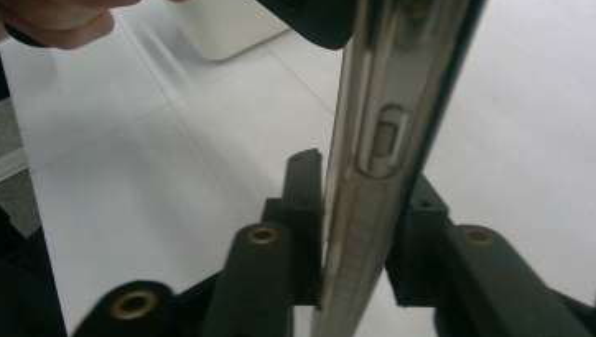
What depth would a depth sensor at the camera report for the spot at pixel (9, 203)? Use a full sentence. The depth of the spot at pixel (9, 203) is 1.034 meters.
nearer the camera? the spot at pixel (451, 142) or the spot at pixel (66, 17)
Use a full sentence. In this photo, of the spot at pixel (451, 142) and the spot at pixel (66, 17), the one closer to the camera is the spot at pixel (66, 17).
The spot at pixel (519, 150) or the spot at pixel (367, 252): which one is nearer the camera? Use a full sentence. The spot at pixel (519, 150) and the spot at pixel (367, 252) differ in depth, and the closer of them is the spot at pixel (367, 252).
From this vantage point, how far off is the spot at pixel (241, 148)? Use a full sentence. Measured from the camera, the spot at pixel (241, 148) is 0.249 meters away.
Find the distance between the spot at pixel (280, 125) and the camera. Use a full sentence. Seen from the camera, the spot at pixel (280, 125) lies at a depth of 0.256 meters.
